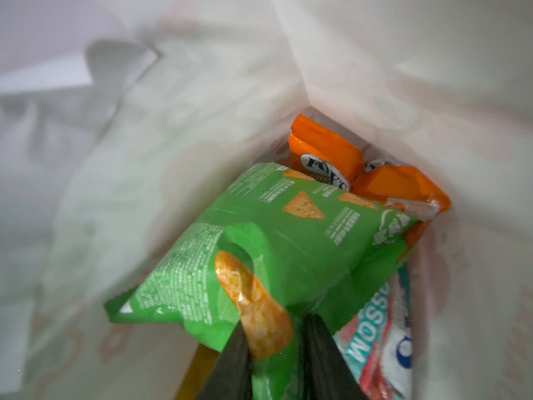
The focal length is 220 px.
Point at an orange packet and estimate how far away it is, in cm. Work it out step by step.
Location: (324, 156)
Edge pixels: (288, 137), (358, 174)
Size in pixels = sqrt((358 - 288)^2 + (174 - 137)^2) = 79 px
Physical size ≈ 5.2 cm
Depth = focal length * physical size / size in pixels = 220 * 5.2 / 79 = 14.5 cm
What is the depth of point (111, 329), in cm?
11.6
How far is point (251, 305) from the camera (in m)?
0.07
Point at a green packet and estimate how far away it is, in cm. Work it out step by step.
Location: (291, 249)
Edge pixels: (197, 219), (339, 328)
Size in pixels = sqrt((339 - 197)^2 + (328 - 219)^2) = 179 px
Physical size ≈ 7.4 cm
Depth = focal length * physical size / size in pixels = 220 * 7.4 / 179 = 9.1 cm
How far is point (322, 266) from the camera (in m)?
0.08
